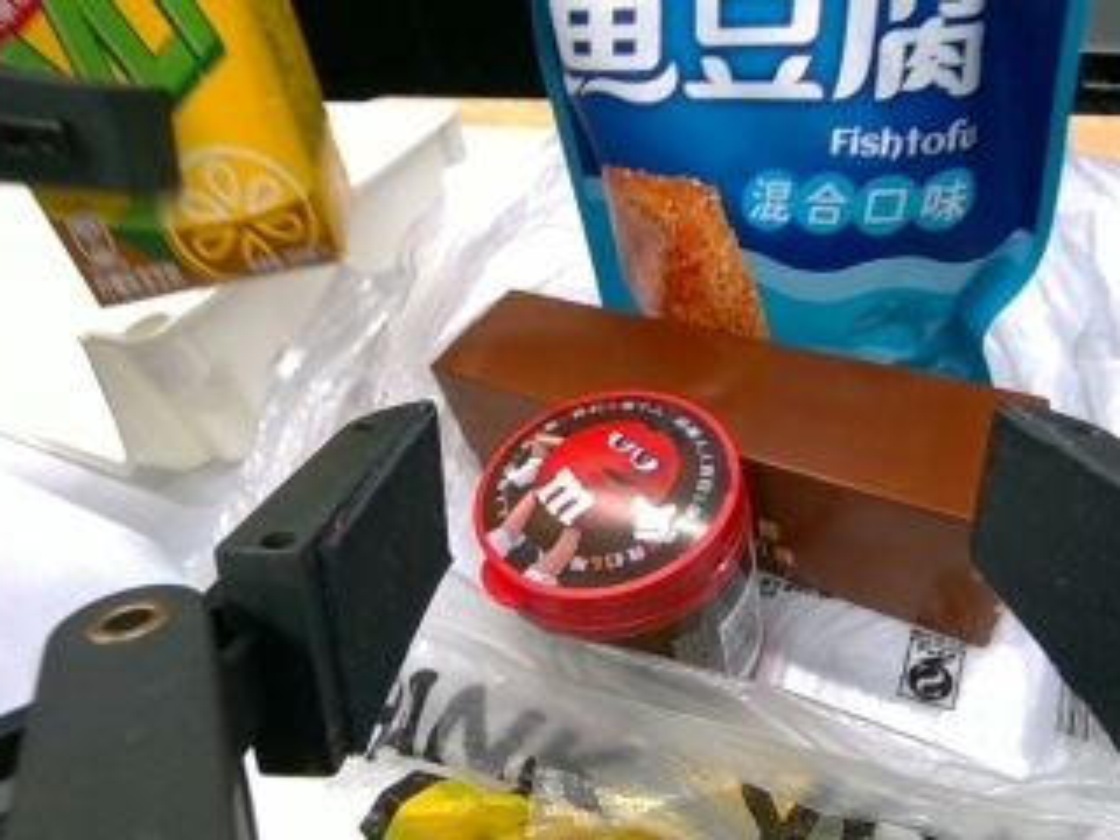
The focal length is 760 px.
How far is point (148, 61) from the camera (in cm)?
16.8
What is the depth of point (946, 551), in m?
0.190
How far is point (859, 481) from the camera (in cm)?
19.2
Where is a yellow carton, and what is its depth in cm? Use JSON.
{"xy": [250, 218], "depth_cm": 18.8}
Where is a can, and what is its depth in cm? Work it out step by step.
Position in the image: (610, 498)
Edges: (601, 643), (659, 394)
Size in the image = sqrt((659 - 601)**2 + (643 - 394)**2) = 256 px
True size ~ 6.4 cm
Depth = focal length * true size / size in the image = 760 * 6.4 / 256 = 19.0 cm
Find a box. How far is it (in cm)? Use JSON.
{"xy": [862, 435], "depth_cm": 20.2}
